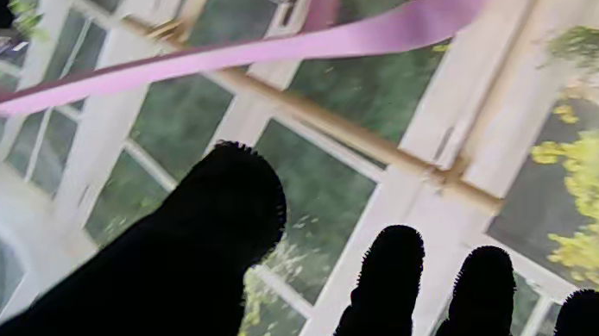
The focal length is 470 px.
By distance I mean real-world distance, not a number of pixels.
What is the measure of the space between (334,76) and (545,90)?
26.7cm

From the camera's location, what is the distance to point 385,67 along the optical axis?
1.905 feet

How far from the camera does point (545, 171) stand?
460 millimetres

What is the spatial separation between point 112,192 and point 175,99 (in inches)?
7.50

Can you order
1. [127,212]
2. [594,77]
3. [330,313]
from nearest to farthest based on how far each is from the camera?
1. [594,77]
2. [330,313]
3. [127,212]

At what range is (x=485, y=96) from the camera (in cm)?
50.1

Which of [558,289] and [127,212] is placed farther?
[127,212]

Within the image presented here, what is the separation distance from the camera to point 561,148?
1.479 ft

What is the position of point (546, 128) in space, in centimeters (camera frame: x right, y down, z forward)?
(26.3, -4.2, 46.2)

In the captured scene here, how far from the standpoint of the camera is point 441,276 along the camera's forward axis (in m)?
0.515

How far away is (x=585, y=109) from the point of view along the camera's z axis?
0.438 metres

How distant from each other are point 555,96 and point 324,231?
0.325 metres

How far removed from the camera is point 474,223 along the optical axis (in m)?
0.500

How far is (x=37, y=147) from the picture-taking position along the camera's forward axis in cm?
96.2

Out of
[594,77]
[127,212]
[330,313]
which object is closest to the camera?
[594,77]

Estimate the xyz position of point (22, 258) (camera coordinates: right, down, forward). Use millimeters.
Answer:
(-476, 160, 952)

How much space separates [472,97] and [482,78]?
24mm

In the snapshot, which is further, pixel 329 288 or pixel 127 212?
pixel 127 212

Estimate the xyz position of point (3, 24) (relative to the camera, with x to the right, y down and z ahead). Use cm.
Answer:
(-15.8, -7.9, 29.7)

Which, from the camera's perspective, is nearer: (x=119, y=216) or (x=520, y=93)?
(x=520, y=93)

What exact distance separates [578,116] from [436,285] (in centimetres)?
24.2

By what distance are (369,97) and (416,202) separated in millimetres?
144

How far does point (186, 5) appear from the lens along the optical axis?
2.595 ft
